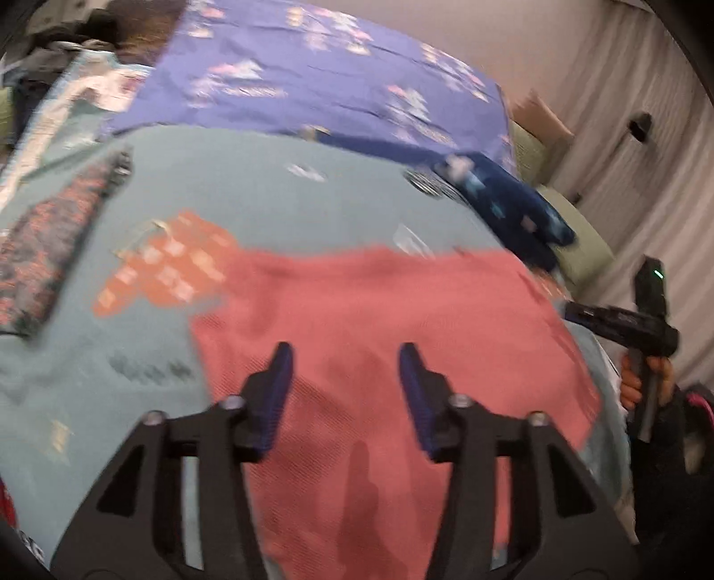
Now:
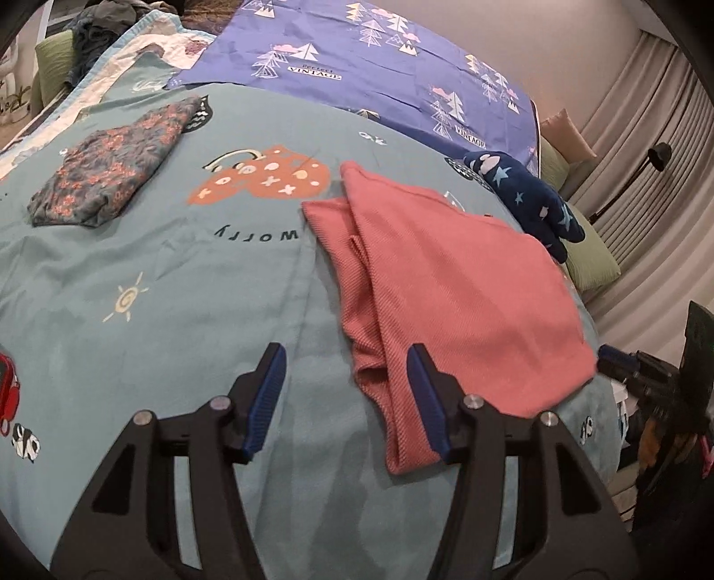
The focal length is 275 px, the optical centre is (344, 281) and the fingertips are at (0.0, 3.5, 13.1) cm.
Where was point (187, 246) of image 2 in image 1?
[92, 381]
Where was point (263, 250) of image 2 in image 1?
[154, 393]
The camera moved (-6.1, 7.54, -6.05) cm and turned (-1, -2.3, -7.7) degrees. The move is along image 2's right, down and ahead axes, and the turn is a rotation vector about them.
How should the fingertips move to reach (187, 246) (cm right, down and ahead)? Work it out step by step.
Same point in image 1: (92, 381)
Lens distortion: too large to triangulate
Depth by eye ≈ 19.8 cm
Right of the camera ≈ -12.9 cm
Down from the camera ≈ -2.9 cm
Offset = (right, down, depth) − fingertips = (-12.9, -2.9, 19.8) − (0.0, 3.5, 13.1) = (-12.9, -6.4, 6.7) cm
Is that point where the fingertips would close? no
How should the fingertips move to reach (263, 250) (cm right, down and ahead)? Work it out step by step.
Same point in image 1: (154, 393)
Lens distortion: too large to triangulate
Depth by eye ≈ 19.8 cm
Right of the camera ≈ -6.1 cm
Down from the camera ≈ -2.3 cm
Offset = (right, down, depth) − fingertips = (-6.1, -2.3, 19.8) − (0.0, 3.5, 13.1) = (-6.1, -5.8, 6.7) cm
Is that point where the fingertips would close? no
